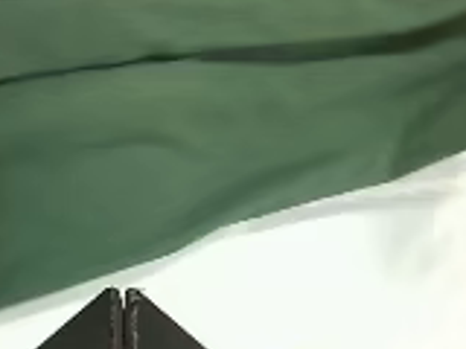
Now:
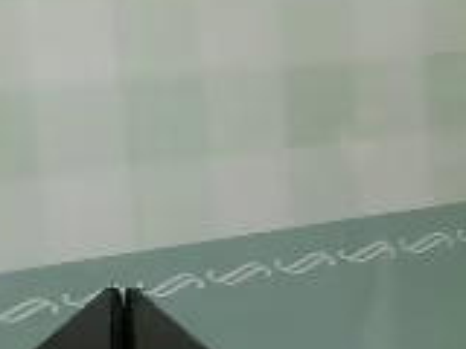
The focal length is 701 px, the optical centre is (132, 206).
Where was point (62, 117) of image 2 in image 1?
out of view
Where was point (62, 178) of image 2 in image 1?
out of view
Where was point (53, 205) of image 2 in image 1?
out of view
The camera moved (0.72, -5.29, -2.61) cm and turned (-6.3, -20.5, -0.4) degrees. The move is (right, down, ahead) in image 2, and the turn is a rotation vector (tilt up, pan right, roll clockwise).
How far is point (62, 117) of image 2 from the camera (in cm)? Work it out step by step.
Match in image 1: out of view, so can't triangulate
Depth by eye ≈ 30.6 cm
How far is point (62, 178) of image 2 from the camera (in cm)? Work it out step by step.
Match in image 1: out of view, so can't triangulate
Depth by eye ≈ 30.8 cm
